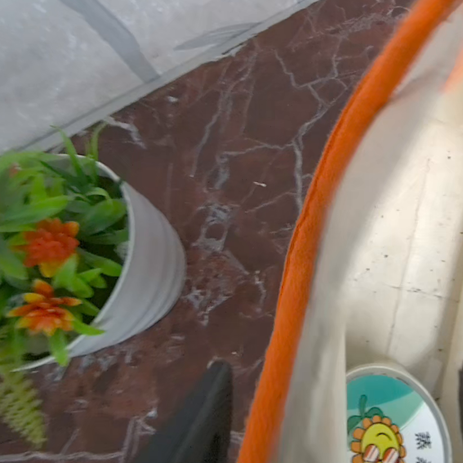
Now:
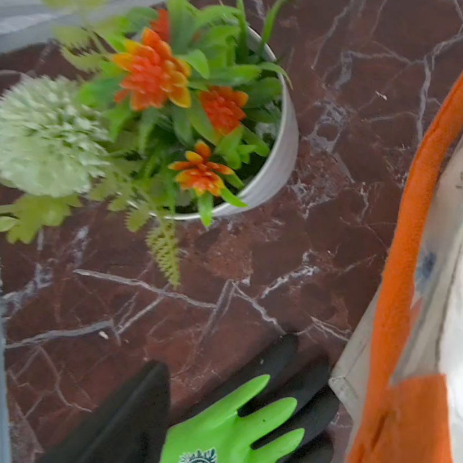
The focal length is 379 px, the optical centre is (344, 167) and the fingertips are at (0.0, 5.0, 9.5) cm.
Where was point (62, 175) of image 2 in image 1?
out of view
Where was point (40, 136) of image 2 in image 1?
out of view
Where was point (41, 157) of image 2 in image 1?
out of view
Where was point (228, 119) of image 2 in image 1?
[60, 251]
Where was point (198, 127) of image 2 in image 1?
[7, 268]
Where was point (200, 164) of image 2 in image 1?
[41, 303]
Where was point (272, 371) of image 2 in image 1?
out of view
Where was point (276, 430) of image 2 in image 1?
out of view
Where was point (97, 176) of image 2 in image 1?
out of view
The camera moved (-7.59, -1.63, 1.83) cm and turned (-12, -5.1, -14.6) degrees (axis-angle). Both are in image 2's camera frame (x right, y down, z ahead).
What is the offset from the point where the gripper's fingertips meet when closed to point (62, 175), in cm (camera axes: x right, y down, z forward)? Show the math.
In image 1: out of view, so can't triangulate
Depth by eye ≈ 21.0 cm
Right of the camera = (x - centre x) · depth / focal length = (62 - 344) · 21.0 / 379 = -15.6 cm
Down from the camera = (y - centre y) · depth / focal length = (175 - 167) · 21.0 / 379 = 0.4 cm
Offset = (right, down, depth) - fingertips = (-15.6, 0.4, 21.0) - (0.0, 5.0, 9.5) = (-15.6, -4.6, 11.5) cm
Would closing now pinch that exact spot? no
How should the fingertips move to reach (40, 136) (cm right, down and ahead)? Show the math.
In image 1: out of view, so can't triangulate
Depth by eye ≈ 19.9 cm
Right of the camera = (x - centre x) · depth / focal length = (40 - 344) · 19.9 / 379 = -16.0 cm
Down from the camera = (y - centre y) · depth / focal length = (136 - 167) · 19.9 / 379 = -1.6 cm
Offset = (right, down, depth) - fingertips = (-16.0, -1.6, 19.9) - (0.0, 5.0, 9.5) = (-16.0, -6.6, 10.4) cm
Would closing now pinch that exact spot? no
